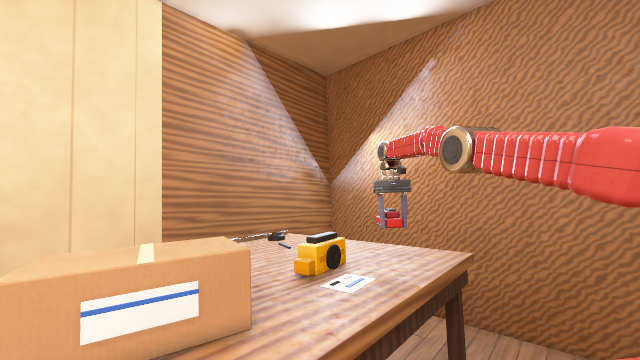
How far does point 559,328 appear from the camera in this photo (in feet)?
5.562

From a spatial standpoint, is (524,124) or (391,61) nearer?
(524,124)

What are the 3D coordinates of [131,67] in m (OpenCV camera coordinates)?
(-1.219, -0.728, 1.717)

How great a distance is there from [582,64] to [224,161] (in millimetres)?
2511

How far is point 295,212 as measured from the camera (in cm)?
264.6

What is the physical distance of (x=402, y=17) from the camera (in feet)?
7.002

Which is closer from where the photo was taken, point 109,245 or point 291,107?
point 109,245

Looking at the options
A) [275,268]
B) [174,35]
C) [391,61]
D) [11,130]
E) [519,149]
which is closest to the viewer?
[519,149]

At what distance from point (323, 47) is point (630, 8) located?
2031 millimetres

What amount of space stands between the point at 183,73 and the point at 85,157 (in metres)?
0.853

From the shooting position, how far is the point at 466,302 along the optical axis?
2065mm

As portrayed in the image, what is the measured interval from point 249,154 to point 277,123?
0.455 metres

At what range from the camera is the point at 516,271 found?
72.95 inches

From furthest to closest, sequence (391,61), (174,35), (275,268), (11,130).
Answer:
(391,61), (174,35), (11,130), (275,268)

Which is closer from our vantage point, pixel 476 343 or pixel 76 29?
pixel 76 29

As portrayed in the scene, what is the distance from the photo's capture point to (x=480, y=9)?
6.681 ft

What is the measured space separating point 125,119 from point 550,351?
3.075 meters

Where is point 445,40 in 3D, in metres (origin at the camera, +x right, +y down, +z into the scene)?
(1.045, -1.161, 2.209)

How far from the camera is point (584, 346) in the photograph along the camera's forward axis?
63.65 inches

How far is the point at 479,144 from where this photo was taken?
0.532 metres

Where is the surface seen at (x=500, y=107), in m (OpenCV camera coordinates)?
(1.316, -0.529, 1.936)

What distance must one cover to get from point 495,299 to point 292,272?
5.683 ft

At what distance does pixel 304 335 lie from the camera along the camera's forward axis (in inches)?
22.06
